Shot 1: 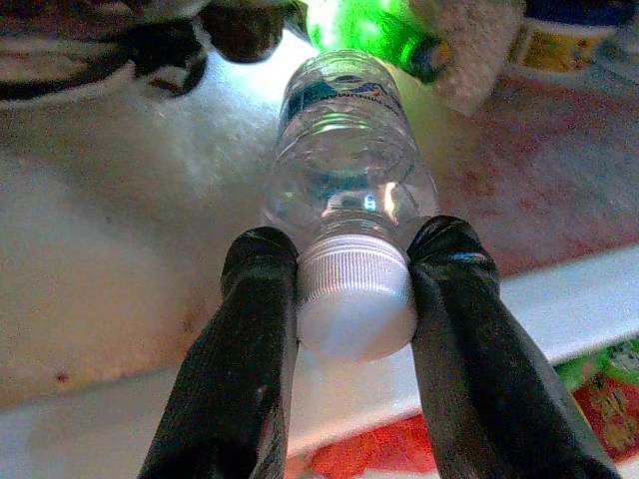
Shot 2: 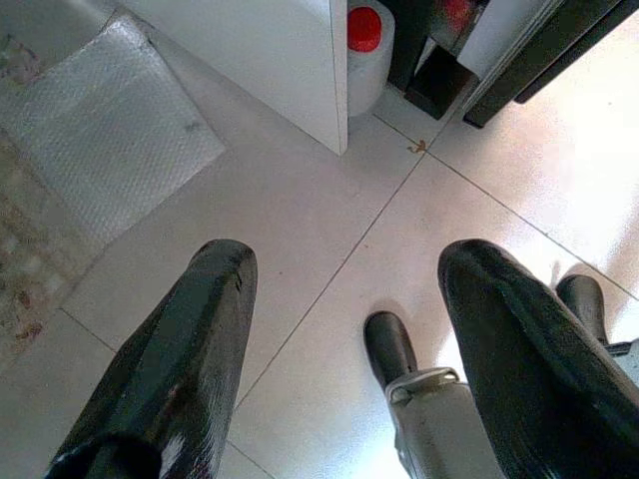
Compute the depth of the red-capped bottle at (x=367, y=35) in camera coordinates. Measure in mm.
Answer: about 423 mm
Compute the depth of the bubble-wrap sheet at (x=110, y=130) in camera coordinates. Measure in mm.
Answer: about 673 mm
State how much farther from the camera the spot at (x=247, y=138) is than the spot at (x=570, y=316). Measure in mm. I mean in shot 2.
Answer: about 600 mm
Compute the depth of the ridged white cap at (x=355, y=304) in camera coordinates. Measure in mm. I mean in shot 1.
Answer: about 83 mm
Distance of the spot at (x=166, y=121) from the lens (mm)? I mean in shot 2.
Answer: about 670 mm
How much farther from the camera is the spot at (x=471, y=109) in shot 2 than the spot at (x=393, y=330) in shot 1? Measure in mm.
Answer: 509 mm
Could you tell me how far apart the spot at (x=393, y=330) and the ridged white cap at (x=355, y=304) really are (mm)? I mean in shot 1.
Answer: about 11 mm
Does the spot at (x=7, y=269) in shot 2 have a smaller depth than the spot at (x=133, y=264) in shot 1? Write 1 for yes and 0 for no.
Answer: 0
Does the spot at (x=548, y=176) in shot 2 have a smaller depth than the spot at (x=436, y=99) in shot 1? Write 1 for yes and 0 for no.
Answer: 0
